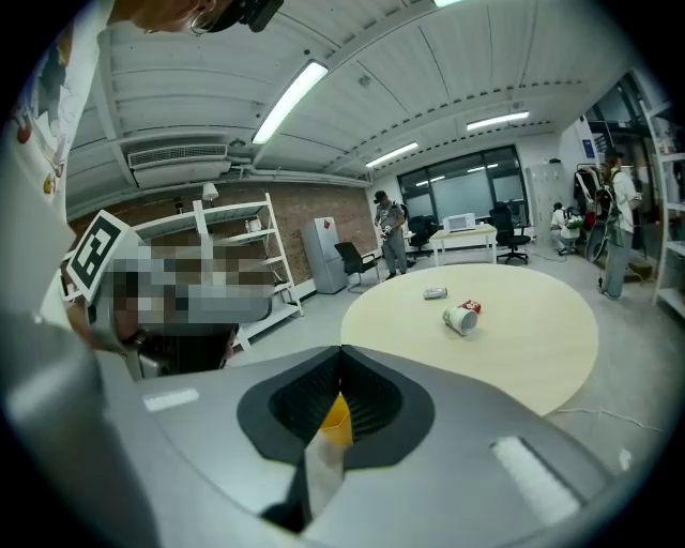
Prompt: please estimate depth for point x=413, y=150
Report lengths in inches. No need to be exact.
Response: Around 138in

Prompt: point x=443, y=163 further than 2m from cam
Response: Yes

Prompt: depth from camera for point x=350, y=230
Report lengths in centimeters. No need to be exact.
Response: Around 441cm

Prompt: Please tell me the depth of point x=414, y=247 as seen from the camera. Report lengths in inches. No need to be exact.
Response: Around 180in

